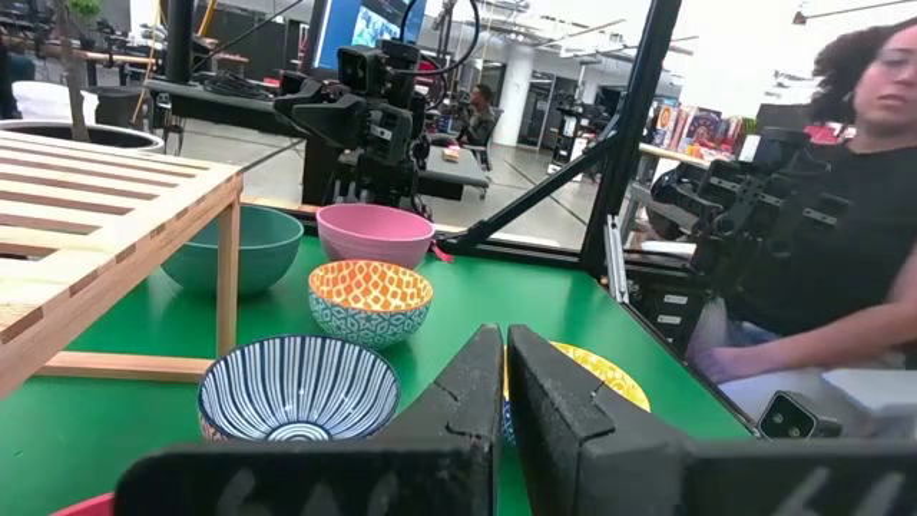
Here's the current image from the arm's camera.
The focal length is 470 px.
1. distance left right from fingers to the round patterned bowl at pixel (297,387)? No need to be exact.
Something like 13 centimeters left.
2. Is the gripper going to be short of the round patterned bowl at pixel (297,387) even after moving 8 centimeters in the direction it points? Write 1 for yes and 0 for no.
1
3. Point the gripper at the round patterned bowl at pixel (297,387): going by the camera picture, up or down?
The answer is down.
